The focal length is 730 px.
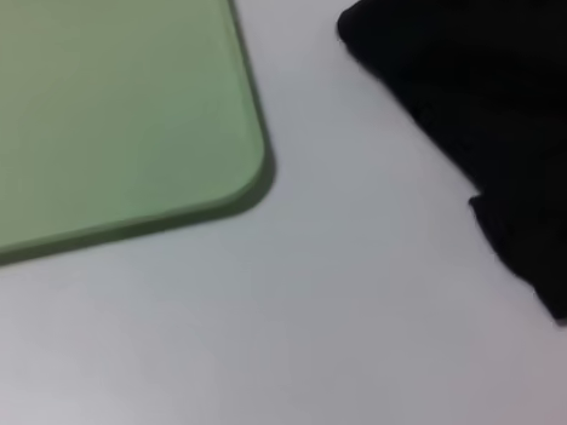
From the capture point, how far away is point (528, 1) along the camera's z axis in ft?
1.425

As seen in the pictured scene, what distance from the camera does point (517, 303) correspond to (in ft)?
1.204

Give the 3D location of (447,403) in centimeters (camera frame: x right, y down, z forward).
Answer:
(7.4, 8.7, 34.4)

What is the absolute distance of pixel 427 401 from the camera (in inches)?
13.58

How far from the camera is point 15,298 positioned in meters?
0.376

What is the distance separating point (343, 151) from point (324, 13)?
104 mm

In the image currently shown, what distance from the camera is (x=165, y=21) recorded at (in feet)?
1.494

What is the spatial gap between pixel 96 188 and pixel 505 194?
0.218 meters

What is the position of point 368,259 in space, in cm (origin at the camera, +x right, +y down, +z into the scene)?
(4.3, 2.4, 38.0)

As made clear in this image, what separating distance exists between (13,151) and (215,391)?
0.182 m

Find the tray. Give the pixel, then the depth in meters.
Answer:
(38, 74), 0.439 meters

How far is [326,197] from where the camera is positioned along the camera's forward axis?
39.8 centimetres

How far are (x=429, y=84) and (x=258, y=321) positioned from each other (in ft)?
0.528

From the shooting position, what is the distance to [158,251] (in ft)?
1.267

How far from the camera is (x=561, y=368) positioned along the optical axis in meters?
0.351

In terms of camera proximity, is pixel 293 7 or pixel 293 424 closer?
pixel 293 424
